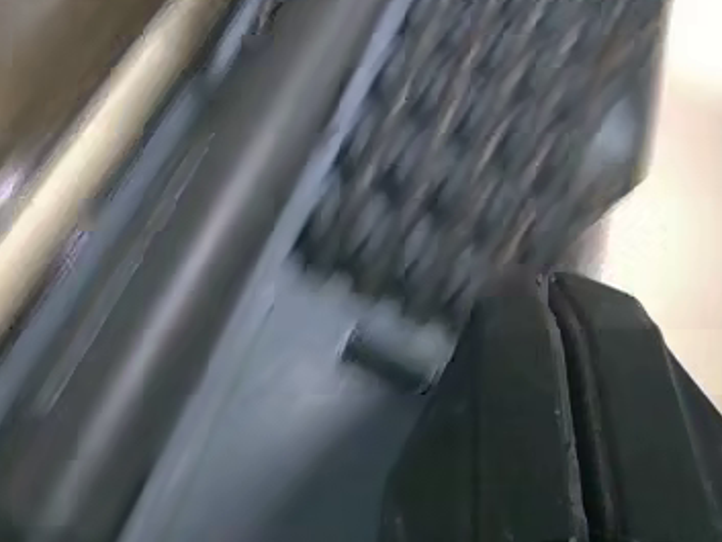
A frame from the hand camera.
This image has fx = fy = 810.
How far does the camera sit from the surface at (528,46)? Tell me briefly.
15.9 centimeters from the camera.
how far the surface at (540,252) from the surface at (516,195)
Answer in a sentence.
It comes to 1.1 centimeters.
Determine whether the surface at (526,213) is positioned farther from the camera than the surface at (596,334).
yes
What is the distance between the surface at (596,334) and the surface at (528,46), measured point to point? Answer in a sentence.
I'd say 10.2 centimeters.
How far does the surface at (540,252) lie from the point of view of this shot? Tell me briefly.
About 13.8 centimeters from the camera.
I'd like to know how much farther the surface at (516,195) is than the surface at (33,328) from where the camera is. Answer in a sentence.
The surface at (516,195) sits 3.0 centimeters further back.
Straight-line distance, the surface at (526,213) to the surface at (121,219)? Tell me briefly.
Roughly 6.6 centimeters in a straight line.
